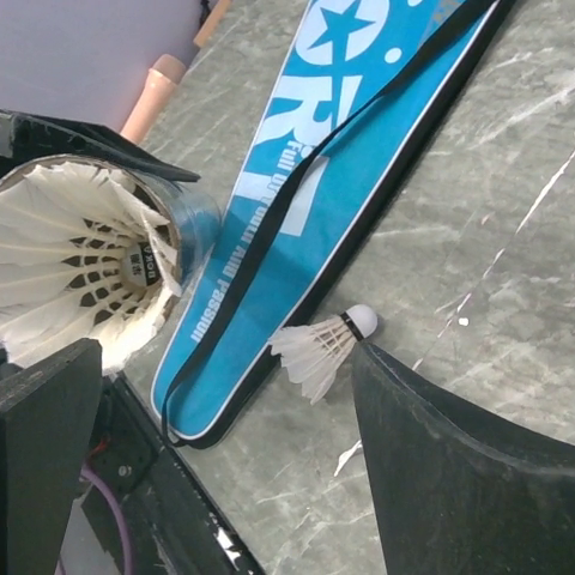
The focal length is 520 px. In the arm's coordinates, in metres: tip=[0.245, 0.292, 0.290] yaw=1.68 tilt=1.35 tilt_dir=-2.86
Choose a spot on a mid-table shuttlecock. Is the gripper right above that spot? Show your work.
Mid-table shuttlecock: pixel (310, 346)
Where the gripper would land: (487, 448)
Gap right in the image: about -0.105 m
Gap up in the image: about 0.080 m
Image right, in the arm's axes = (cos(yaw), sin(yaw)) = (cos(1.68), sin(1.68)) = (-0.109, 0.994)
Image up, in the arm's axes = (-sin(yaw), cos(yaw)) = (-0.994, -0.109)
Move = gap right * image right + gap up * image up = -0.105 * (-0.109, 0.994) + 0.080 * (-0.994, -0.109) = (-0.068, -0.113) m
Goal = tip + move = (0.245, 0.292) + (-0.068, -0.113) = (0.177, 0.179) m
Distance to move = sqrt((-0.068)^2 + (-0.113)^2) = 0.132 m
Lined up (within 0.02 m)? 0.132 >= 0.02, so no
